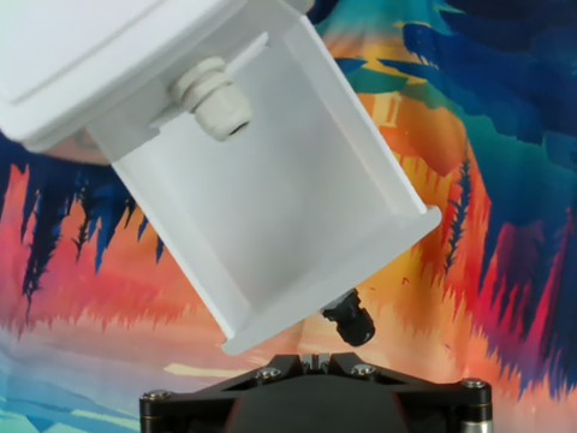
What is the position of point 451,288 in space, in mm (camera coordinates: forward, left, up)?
(434, -132, -58)

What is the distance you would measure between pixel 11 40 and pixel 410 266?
31.5 centimetres

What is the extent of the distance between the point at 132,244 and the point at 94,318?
0.219 ft

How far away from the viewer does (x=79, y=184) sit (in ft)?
1.452

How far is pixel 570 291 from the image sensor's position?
431mm

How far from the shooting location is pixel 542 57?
429 millimetres

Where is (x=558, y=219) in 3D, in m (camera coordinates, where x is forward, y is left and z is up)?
(0.430, -0.219, -0.002)

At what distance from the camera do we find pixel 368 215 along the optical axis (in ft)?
1.423

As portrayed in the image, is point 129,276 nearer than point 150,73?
No

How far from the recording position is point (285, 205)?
0.434 m

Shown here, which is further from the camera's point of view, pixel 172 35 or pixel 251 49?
pixel 251 49

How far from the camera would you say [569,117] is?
429 millimetres

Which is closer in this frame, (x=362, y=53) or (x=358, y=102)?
(x=358, y=102)

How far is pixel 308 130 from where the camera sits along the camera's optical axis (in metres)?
0.430

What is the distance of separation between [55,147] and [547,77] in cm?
36.7

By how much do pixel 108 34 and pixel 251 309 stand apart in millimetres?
246

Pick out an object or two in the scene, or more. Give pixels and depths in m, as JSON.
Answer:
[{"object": "drawer", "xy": [273, 191], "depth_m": 0.434}, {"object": "handle", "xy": [350, 321], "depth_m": 0.364}]

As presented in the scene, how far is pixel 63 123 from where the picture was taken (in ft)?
0.812
